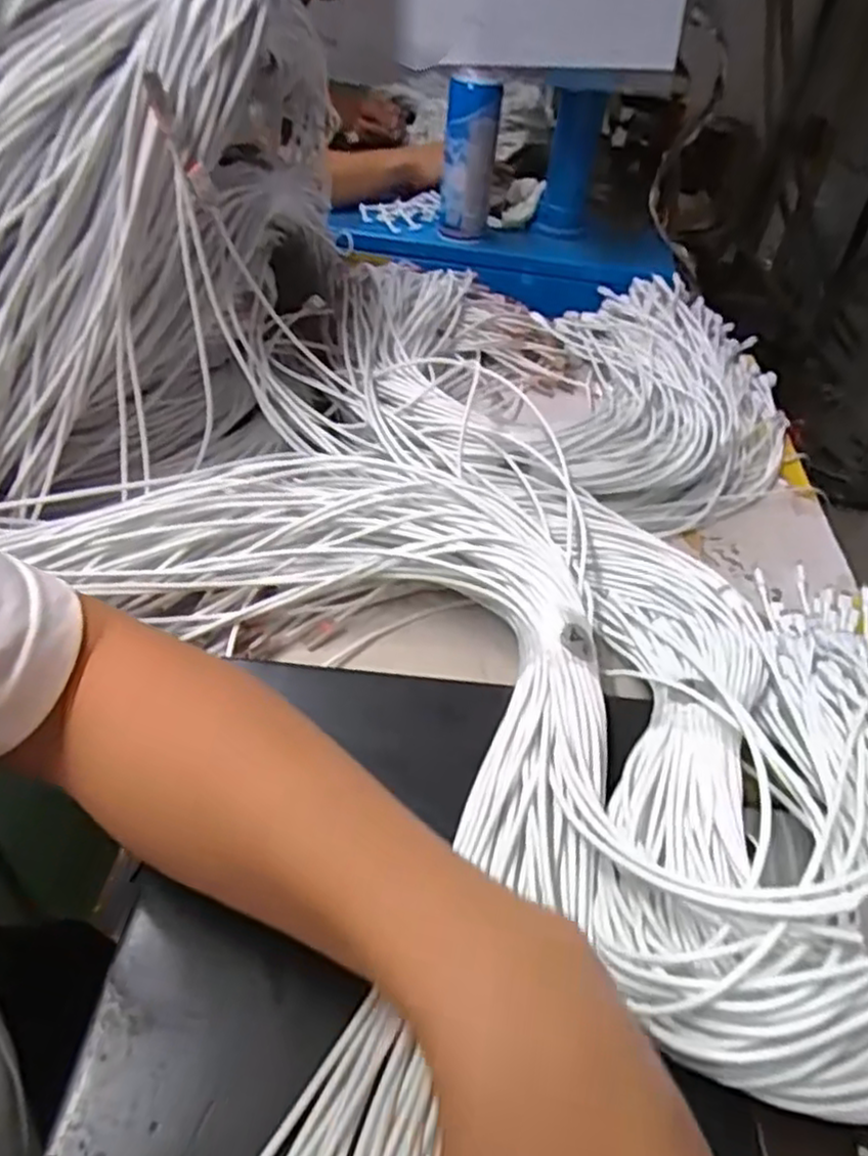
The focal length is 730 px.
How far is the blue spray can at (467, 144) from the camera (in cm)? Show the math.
Edge pixels: (477, 71), (459, 239)
True size ~ 20.1 cm
Size in the image = sqrt((477 - 459)**2 + (239 - 71)**2) = 169 px
Depth = focal length * true size / size in the image = 730 * 20.1 / 169 = 86.8 cm
